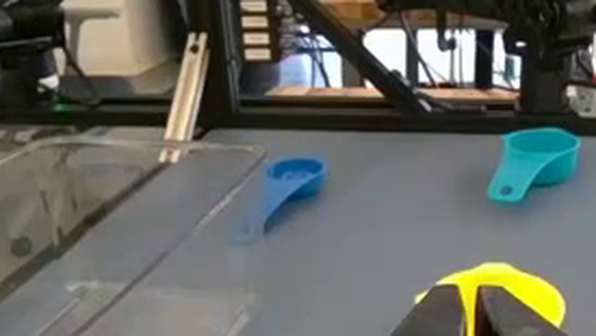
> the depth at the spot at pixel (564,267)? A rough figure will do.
18 inches.
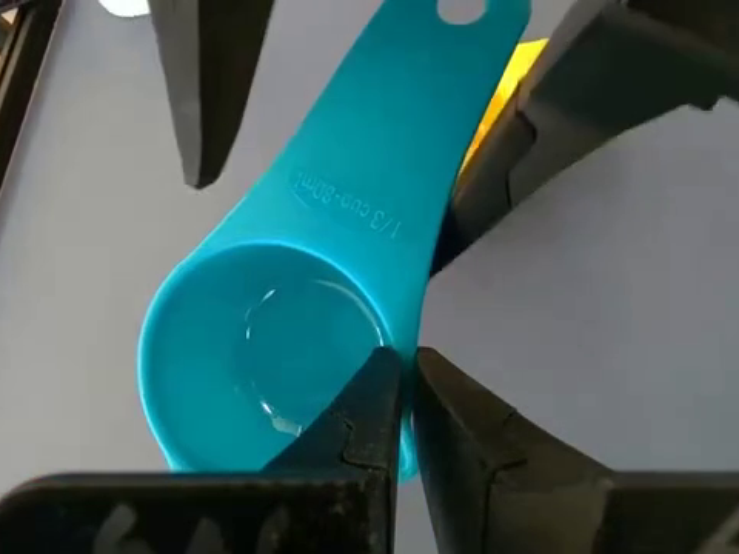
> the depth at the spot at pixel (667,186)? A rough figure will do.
10 inches.
